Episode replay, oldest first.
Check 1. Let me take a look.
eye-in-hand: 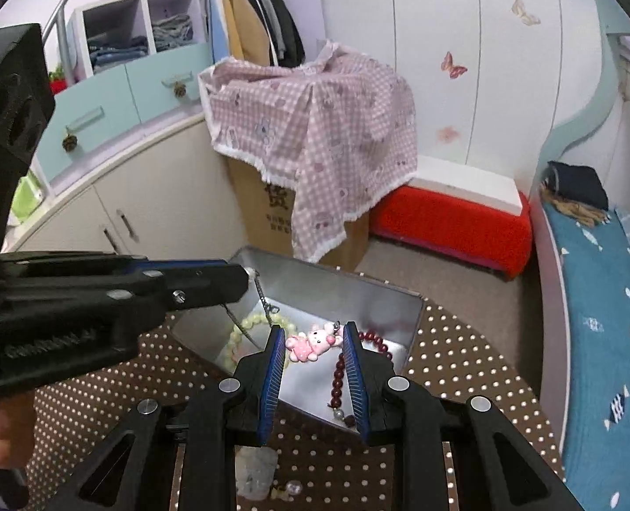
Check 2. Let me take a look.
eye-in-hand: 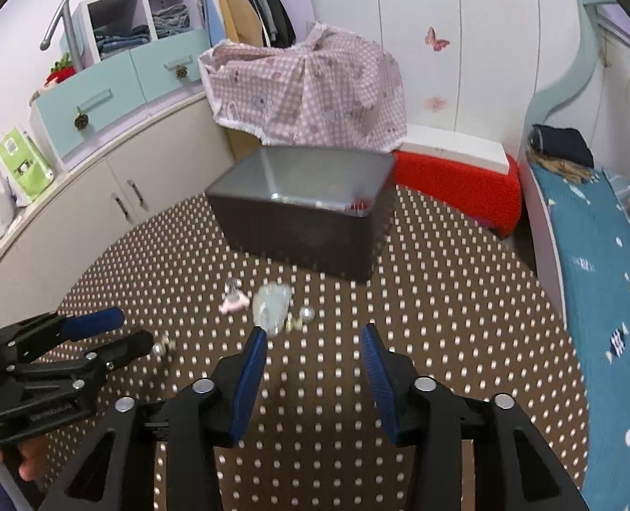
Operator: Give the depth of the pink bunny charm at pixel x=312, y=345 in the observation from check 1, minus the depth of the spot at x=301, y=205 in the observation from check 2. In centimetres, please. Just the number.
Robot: -5.7
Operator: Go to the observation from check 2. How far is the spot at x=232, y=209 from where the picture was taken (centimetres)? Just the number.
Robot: 21.2
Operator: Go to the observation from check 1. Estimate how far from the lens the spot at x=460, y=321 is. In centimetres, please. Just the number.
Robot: 21.4
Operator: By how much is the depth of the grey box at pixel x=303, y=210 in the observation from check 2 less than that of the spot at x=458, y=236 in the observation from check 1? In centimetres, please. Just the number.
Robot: 91.1
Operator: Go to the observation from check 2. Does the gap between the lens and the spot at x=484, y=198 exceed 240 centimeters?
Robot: No.
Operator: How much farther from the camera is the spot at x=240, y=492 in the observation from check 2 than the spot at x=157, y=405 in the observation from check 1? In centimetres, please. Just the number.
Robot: 4.8
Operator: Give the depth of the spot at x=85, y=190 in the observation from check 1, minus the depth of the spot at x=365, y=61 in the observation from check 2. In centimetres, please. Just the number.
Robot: -35.1
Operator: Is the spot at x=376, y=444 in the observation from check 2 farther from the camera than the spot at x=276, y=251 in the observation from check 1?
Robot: No.
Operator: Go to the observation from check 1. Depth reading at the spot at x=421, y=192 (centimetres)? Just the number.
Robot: 107.2
